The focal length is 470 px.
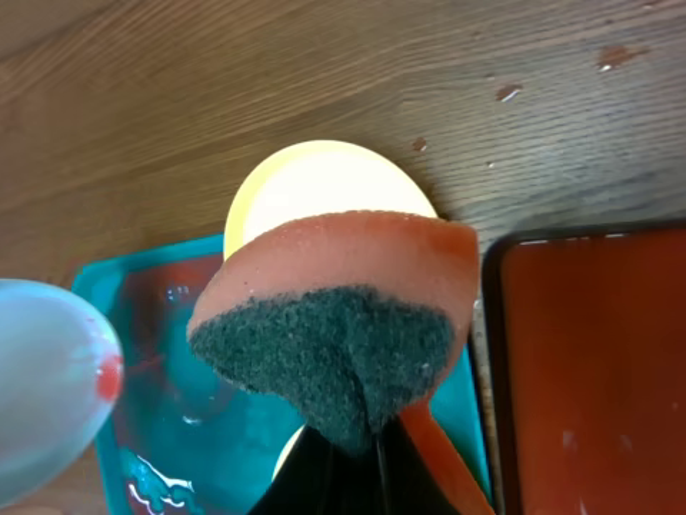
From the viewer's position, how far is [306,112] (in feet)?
1.24

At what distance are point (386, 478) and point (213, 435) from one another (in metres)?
0.43

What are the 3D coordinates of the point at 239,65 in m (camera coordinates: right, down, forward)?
(-0.089, -0.167, 0.402)

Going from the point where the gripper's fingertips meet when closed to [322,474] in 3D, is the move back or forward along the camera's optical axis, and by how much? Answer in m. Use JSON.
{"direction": "back", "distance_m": 0.030}

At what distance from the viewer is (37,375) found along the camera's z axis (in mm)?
349

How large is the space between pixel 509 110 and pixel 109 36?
39.9 centimetres

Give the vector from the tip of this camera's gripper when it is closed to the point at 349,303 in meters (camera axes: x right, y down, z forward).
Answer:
(-0.001, -0.027, -0.019)

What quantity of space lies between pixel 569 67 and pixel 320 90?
0.18 m

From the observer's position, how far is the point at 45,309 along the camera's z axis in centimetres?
33.9

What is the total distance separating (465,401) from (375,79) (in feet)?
0.82

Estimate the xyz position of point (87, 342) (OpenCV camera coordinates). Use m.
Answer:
(-0.189, 0.063, 0.347)

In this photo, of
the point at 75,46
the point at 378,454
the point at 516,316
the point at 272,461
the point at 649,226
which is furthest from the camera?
the point at 75,46

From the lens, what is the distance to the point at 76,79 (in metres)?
0.49

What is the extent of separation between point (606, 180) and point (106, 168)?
45.9 cm

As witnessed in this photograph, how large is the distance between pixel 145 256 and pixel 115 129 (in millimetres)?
136

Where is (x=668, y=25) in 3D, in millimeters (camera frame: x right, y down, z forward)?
(195, -139, 270)

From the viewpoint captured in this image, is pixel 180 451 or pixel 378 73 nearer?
pixel 378 73

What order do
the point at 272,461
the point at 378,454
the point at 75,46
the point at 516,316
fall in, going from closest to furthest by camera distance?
the point at 378,454 → the point at 516,316 → the point at 272,461 → the point at 75,46

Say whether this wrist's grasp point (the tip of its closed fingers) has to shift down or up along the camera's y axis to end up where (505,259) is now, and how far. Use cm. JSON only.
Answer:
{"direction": "up", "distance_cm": 3.3}

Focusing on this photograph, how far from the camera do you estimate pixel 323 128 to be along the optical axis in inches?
14.69

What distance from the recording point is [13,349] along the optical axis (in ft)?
1.11

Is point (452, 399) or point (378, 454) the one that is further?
point (452, 399)

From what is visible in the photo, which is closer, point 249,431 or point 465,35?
point 465,35

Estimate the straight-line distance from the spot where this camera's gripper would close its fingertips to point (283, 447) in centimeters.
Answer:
35.1

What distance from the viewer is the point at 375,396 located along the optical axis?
0.08 metres

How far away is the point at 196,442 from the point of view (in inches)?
18.06

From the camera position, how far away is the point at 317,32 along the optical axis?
368 mm
